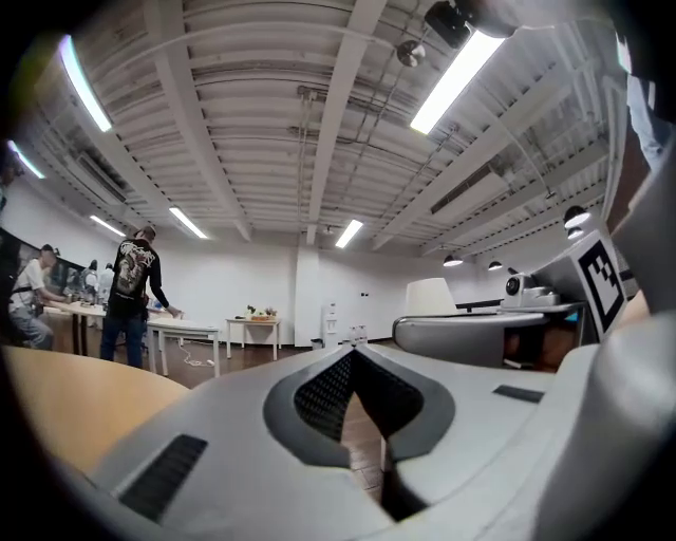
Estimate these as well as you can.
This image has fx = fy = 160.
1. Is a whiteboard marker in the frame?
No.
2. Give a pixel on a lamp, and its distance along the optical axis in cm. Answer "missing" if you can't see it.
[431, 296], 46 centimeters
3. which of pixel [452, 272] and pixel [231, 262] does the camera see from farther away
Use a full sentence.
Of the pair pixel [452, 272] and pixel [231, 262], the one farther out is pixel [452, 272].
4. Find the distance between pixel [377, 317] and the camera. Tell me briefly.
The image puts pixel [377, 317] at a depth of 391 centimeters.
